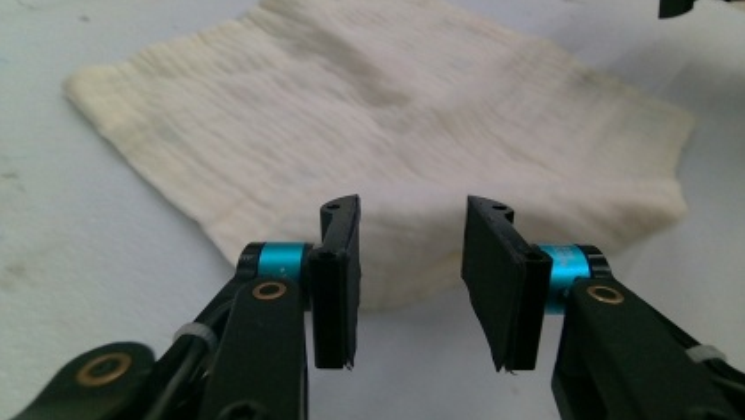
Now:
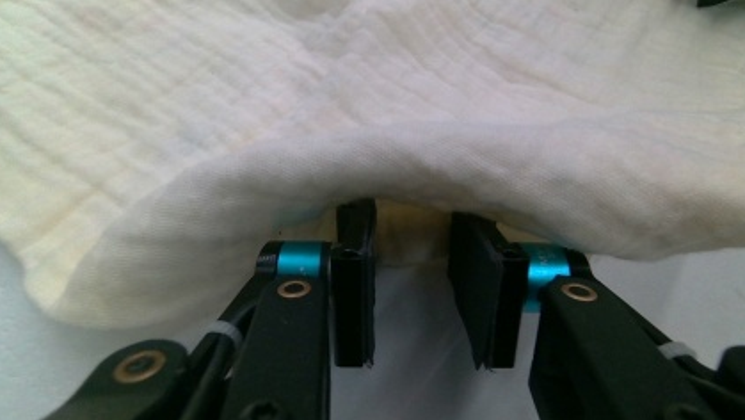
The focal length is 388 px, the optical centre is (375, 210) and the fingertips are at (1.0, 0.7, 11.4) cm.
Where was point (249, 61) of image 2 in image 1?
[342, 130]
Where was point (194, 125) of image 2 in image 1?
[308, 165]
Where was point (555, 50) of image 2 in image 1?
[545, 143]
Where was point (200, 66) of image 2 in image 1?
[310, 130]
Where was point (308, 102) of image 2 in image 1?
[382, 159]
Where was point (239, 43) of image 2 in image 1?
[335, 118]
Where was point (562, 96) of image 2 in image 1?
[549, 173]
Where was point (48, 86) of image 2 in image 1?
[214, 132]
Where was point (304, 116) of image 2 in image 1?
[381, 167]
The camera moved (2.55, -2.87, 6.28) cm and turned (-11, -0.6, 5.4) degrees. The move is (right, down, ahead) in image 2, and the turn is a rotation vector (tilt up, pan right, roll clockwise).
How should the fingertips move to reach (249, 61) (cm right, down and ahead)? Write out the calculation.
Same point in image 1: (342, 130)
Lens distortion: small
Corrected for the turn = (342, 130) rotated by (11, 0.6, -5.4) degrees = (333, 52)
Parallax in x = 333 - 249 = 84 px
Pixels from centre = 333 - 375 = -42 px
Depth = (focal length * move right - pixels from centre * move ahead) / parallax = (388 * 2.55 - (-42) * 6.28) / 84 = (989.4 - (-263.76)) / 84 = 1253.16 / 84 = 14.9 cm
Right of the camera = (x - centre x) * depth / focal length = (249 - 375) * 14.9 / 388 = -4.8 cm
Down from the camera = (y - centre y) * depth / focal length = (61 - 210) * 14.9 / 388 = -5.7 cm
Offset = (right, down, depth) - fingertips = (-4.8, -5.7, 14.9) - (1.0, 0.7, 11.4) = (-5.8, -6.4, 3.5) cm
Between the fingers? no
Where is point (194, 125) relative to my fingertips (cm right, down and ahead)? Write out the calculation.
Same point in image 1: (308, 165)
Lens distortion: small
Corrected for the turn = (308, 165) rotated by (11, 0.6, -5.4) degrees = (302, 94)
Parallax in x = 302 - 194 = 108 px
Pixels from centre = 302 - 375 = -73 px
Depth = (focal length * move right - pixels from centre * move ahead) / parallax = (388 * 2.55 - (-73) * 6.28) / 108 = (989.4 - (-458.44)) / 108 = 1447.84 / 108 = 13.4 cm
Right of the camera = (x - centre x) * depth / focal length = (194 - 375) * 13.4 / 388 = -6.3 cm
Down from the camera = (y - centre y) * depth / focal length = (125 - 210) * 13.4 / 388 = -2.9 cm
Offset = (right, down, depth) - fingertips = (-6.3, -2.9, 13.4) - (1.0, 0.7, 11.4) = (-7.3, -3.6, 2.0) cm
Between the fingers? no
